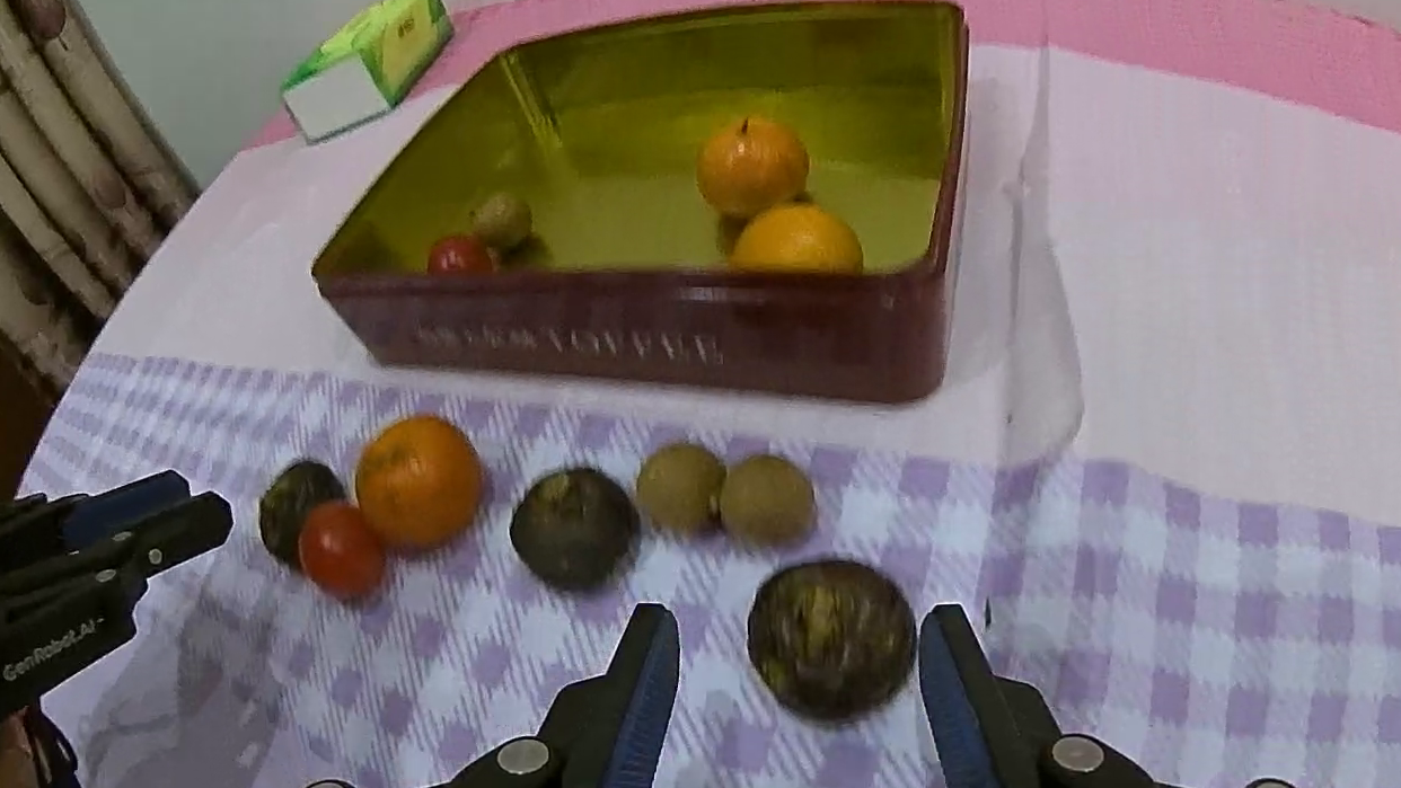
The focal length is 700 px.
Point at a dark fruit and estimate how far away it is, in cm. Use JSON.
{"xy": [830, 635], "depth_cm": 14.2}
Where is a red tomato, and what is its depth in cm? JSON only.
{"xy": [342, 545], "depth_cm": 17.6}
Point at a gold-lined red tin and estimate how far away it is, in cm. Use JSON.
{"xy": [667, 345], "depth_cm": 19.8}
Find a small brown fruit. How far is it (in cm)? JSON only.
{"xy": [500, 221], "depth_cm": 25.4}
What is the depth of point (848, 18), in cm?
25.8
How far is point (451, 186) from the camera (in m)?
0.289
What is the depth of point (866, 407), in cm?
20.1
